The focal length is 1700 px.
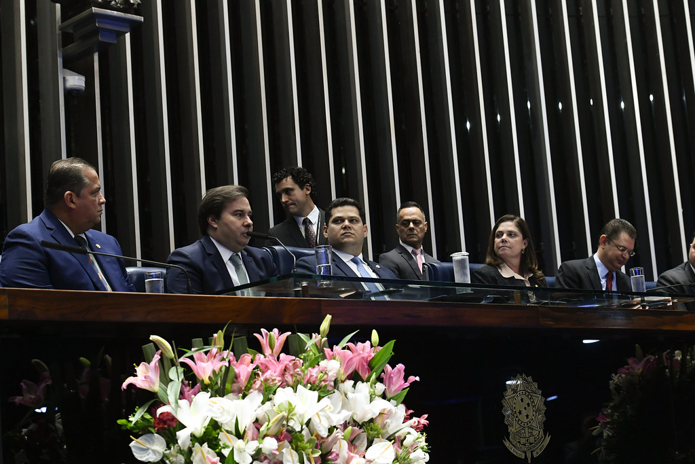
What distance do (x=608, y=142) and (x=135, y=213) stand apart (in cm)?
423

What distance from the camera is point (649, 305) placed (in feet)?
16.3

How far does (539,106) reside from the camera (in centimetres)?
1199

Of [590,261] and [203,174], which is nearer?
[590,261]

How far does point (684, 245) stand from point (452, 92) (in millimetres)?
2146

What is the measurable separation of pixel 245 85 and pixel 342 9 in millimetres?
1203

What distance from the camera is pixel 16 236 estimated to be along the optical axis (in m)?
4.97

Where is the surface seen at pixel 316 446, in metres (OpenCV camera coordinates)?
(-0.05, 0.36, 2.84)

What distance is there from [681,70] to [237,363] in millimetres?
10421

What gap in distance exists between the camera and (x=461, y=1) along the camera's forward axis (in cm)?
1201

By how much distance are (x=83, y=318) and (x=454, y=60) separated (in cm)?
903

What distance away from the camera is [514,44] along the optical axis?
1226cm

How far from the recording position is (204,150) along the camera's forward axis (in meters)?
10.2

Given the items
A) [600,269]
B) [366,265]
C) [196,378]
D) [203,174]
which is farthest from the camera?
[203,174]

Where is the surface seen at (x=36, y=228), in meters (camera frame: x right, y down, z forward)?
(-0.94, -0.01, 5.15)

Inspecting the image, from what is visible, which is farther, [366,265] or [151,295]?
[366,265]

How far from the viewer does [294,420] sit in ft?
9.07

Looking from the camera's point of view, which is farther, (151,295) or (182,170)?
(182,170)

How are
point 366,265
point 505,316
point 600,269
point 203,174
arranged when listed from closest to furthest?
point 505,316
point 366,265
point 600,269
point 203,174

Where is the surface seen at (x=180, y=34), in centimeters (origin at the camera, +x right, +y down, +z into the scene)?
(-99, -118, 1012)

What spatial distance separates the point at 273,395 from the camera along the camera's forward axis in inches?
112

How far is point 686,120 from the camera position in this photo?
12797mm

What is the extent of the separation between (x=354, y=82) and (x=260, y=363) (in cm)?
827
